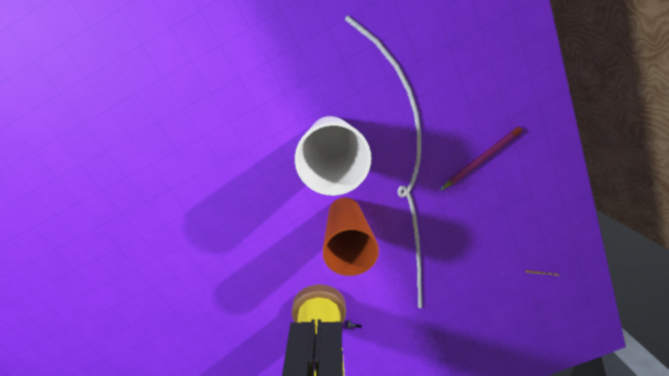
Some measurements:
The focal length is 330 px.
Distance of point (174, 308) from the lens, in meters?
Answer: 0.551 m
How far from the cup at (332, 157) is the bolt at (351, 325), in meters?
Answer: 0.301 m
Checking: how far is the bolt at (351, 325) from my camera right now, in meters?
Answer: 0.567 m
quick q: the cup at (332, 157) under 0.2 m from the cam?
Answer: no
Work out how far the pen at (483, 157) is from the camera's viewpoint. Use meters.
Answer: 0.464 m
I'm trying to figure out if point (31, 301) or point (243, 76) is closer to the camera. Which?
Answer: point (243, 76)
